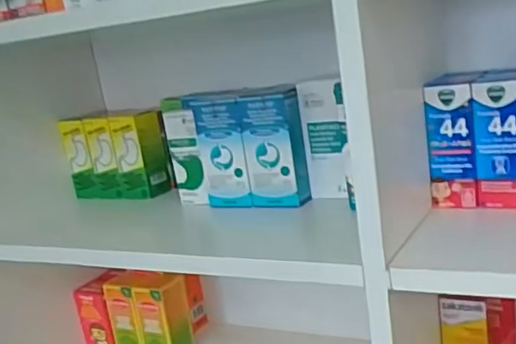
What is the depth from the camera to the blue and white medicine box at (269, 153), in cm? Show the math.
Edge pixels: (265, 88), (283, 207)
True span across the line of sight ≈ 12.8 cm
Apparent span = sqrt((283 - 265)^2 + (207 - 88)^2) = 120 px
Focal length ≈ 580 px
Depth = focal length * true span / apparent span = 580 * 12.8 / 120 = 61.9 cm
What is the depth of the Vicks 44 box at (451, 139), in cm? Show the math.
Edge pixels: (451, 73), (449, 207)
True span across the line of sight ≈ 12.7 cm
Apparent span = sqrt((451 - 449)^2 + (207 - 73)^2) = 134 px
Depth = focal length * true span / apparent span = 580 * 12.7 / 134 = 55.0 cm
